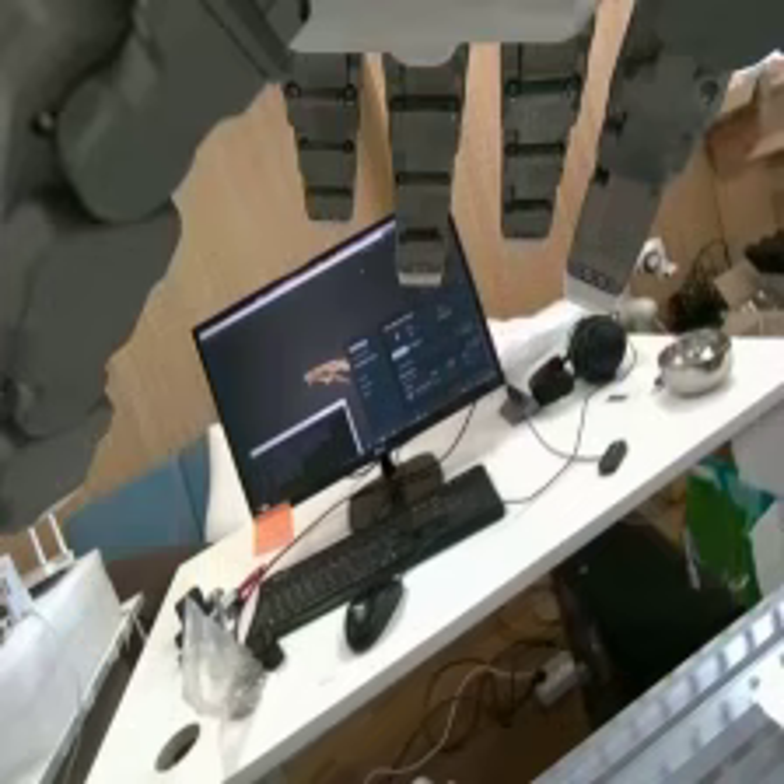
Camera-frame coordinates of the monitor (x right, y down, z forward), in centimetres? -14.3, -2.5, 93.9
